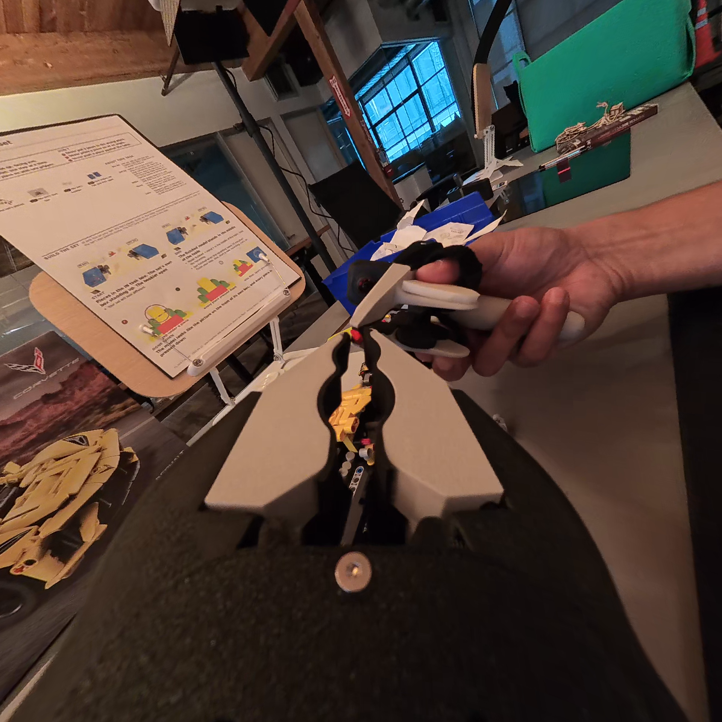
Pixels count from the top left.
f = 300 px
In this image, the depth of the point at column 10, row 635 is roughly 30 cm.
In camera coordinates, the point at column 361, row 22 has a depth of 431 cm.
The point at column 336, row 248 appears at a camera distance of 492 cm.
Depth-wise, the point at column 585, row 187 exceeds the point at column 179, row 322 by 14 cm.
Measured in 3D, the distance from the point at column 585, row 187 to the point at column 10, row 635 is 103 cm.
The camera sees the point at column 167, row 619 at a depth of 4 cm.
From the lens, the point at column 325, row 41 is about 355 cm away.
